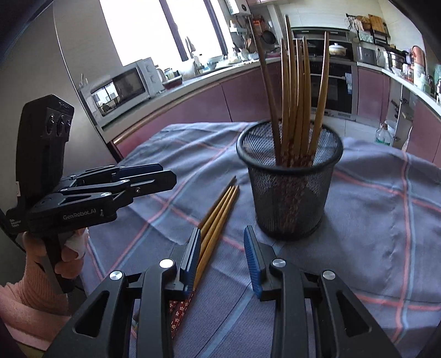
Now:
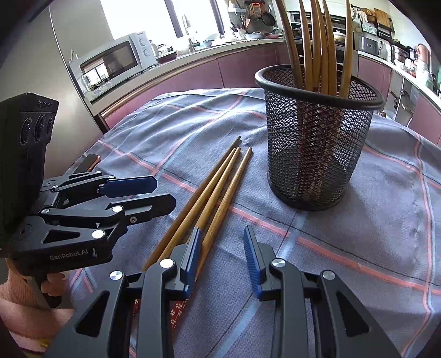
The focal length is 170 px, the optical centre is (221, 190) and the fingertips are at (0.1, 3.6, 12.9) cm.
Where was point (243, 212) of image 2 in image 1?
[234, 242]
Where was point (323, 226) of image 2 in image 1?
[297, 254]
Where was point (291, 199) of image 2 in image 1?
[271, 232]
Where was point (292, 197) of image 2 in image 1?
[271, 230]
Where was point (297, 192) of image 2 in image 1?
[274, 227]
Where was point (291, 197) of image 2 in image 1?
[271, 230]
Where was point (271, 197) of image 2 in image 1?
[256, 230]
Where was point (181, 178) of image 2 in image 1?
[187, 212]
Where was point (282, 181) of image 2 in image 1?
[263, 218]
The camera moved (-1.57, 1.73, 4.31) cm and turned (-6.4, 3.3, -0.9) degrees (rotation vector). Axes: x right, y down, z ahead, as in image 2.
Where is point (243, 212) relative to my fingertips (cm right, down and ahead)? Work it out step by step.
Same point in image 1: (234, 242)
Lens distortion: small
Corrected for the turn = (234, 242) rotated by (6.4, -3.3, 0.9) degrees = (223, 222)
Disparity in x = 223 − 243 = -20 px
Pixels from centre = 223 − 221 = 2 px
Depth = (focal length × move right − pixels from centre × move ahead) ÷ disparity = (170 × (-1.57) − 2 × 4.31) ÷ (-20) = (-266.9 − 8.62) ÷ (-20) = -275.52 ÷ (-20) = 13.8 cm
Right of the camera = (x − centre x) × depth ÷ focal length = (243 − 221) × 13.8 ÷ 170 = 1.8 cm
Down from the camera = (y − centre y) × depth ÷ focal length = (212 − 190) × 13.8 ÷ 170 = 1.8 cm
Offset = (right, down, depth) − fingertips = (1.8, 1.8, 13.8) − (0.1, 3.6, 12.9) = (1.7, -1.8, 0.9) cm
Between the fingers? maybe
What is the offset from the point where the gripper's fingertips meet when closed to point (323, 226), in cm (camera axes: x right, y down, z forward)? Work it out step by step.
Same point in image 1: (297, 254)
Lens distortion: too large to triangulate
Depth by eye ≈ 11.3 cm
Right of the camera ≈ 7.9 cm
Down from the camera ≈ 2.8 cm
Offset = (right, down, depth) − fingertips = (7.9, 2.8, 11.3) − (0.1, 3.6, 12.9) = (7.8, -0.8, -1.6) cm
Between the fingers? no
